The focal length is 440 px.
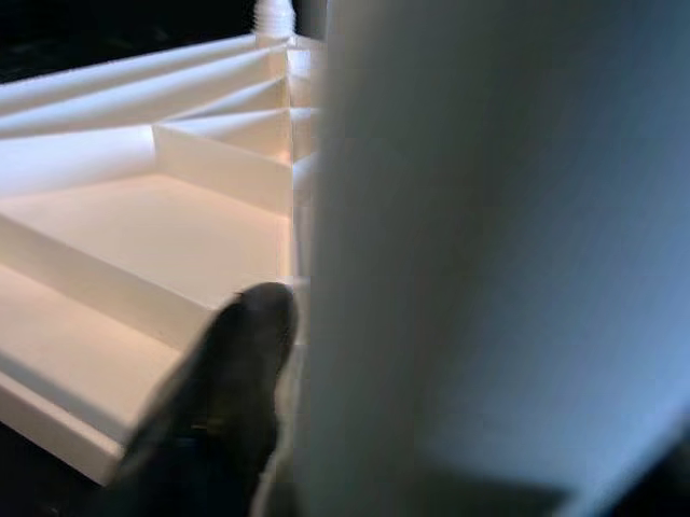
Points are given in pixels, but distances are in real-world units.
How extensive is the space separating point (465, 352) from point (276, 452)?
0.04m

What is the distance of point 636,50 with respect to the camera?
3.5cm

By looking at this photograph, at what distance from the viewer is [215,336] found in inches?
3.03

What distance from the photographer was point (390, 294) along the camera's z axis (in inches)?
1.96

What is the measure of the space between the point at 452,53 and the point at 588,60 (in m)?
0.01

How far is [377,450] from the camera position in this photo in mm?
60

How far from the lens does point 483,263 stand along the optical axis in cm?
4.6

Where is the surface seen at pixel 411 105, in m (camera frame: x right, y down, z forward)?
(0.006, -0.014, 0.041)

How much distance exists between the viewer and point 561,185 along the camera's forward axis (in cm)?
4.1

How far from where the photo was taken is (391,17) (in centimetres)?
3.9

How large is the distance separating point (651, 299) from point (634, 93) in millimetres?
22

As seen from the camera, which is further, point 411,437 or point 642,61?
point 411,437

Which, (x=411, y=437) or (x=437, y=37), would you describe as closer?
(x=437, y=37)

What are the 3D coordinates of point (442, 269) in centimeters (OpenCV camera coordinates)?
(1.0, 0.2, 4.7)

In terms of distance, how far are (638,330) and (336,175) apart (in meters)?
0.04

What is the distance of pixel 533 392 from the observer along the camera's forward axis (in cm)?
5.2

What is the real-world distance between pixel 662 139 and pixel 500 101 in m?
0.01

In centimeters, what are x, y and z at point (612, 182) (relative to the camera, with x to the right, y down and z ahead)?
(2.5, -0.6, 4.0)

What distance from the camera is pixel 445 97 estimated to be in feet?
0.13
